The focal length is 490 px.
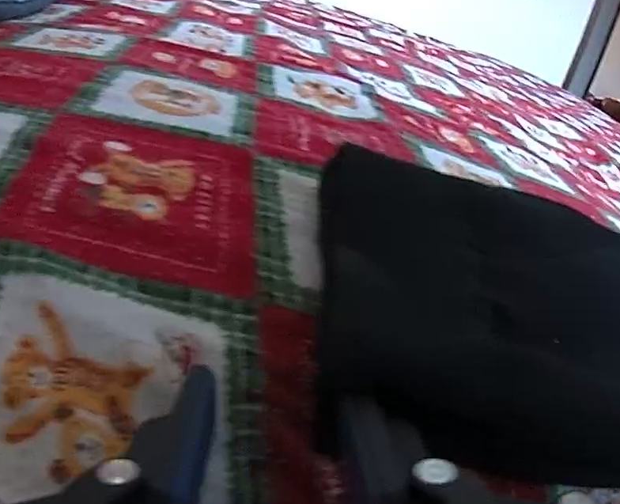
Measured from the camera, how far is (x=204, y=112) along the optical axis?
0.251m

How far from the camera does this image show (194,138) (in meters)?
0.224

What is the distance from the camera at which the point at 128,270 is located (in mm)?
149

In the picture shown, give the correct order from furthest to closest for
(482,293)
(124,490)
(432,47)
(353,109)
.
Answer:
(432,47)
(353,109)
(482,293)
(124,490)

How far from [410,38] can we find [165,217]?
3.622 feet

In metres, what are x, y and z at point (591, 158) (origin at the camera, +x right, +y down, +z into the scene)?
(0.448, -0.147, 0.664)

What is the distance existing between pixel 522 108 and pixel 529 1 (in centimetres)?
199.1

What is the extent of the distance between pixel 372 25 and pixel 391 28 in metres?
0.159

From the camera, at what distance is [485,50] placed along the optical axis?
2.390 meters

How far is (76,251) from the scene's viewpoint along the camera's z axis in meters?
0.147

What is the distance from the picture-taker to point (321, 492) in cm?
12.1

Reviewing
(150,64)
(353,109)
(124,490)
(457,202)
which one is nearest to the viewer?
(124,490)

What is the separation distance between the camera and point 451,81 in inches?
25.69

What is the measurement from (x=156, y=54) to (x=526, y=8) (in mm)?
2631

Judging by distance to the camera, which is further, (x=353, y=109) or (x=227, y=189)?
(x=353, y=109)

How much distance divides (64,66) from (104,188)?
141 mm

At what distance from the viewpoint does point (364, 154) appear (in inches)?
8.13

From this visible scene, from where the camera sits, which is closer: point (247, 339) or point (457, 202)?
point (247, 339)

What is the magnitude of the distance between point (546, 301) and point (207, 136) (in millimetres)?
169

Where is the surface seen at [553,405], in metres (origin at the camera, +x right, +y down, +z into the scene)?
(0.072, 0.044, 0.125)

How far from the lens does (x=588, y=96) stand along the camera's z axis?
13.592 feet

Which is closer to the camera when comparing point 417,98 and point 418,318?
point 418,318

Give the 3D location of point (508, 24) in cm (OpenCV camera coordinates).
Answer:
(111.9, -124.3, 230.6)
